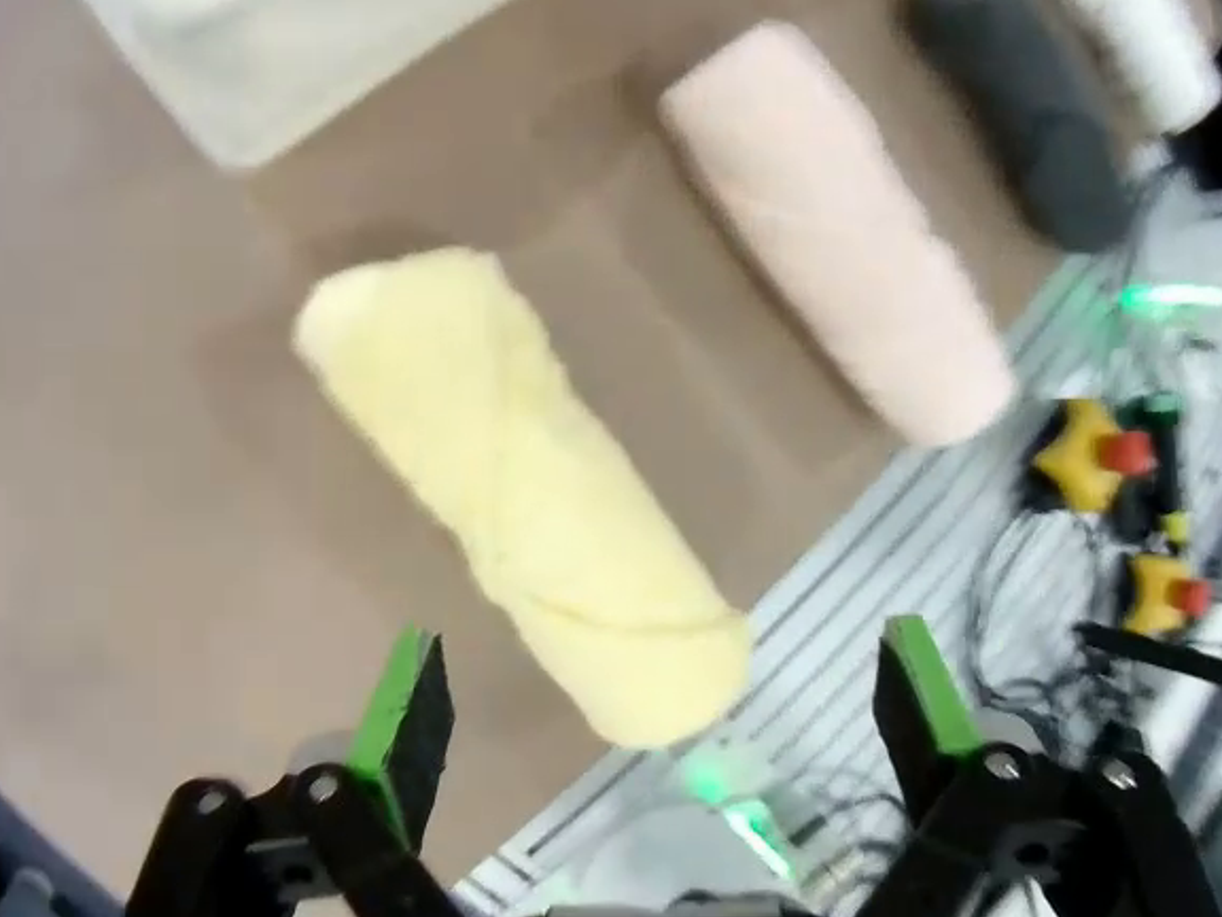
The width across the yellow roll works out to 6.9 cm.
